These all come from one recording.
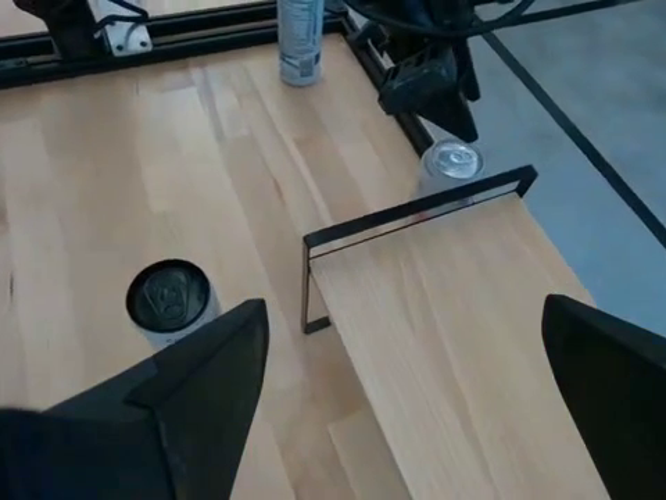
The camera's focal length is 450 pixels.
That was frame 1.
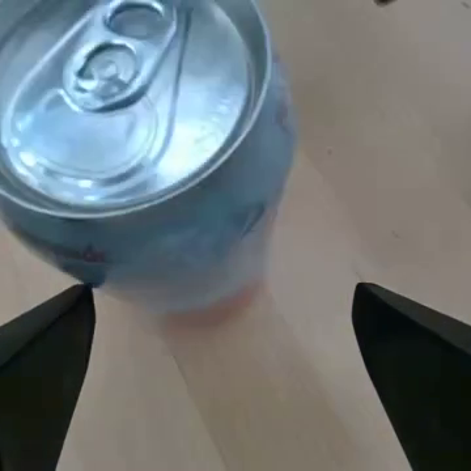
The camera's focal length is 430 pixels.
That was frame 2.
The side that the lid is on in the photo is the left.
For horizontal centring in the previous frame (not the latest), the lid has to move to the left.
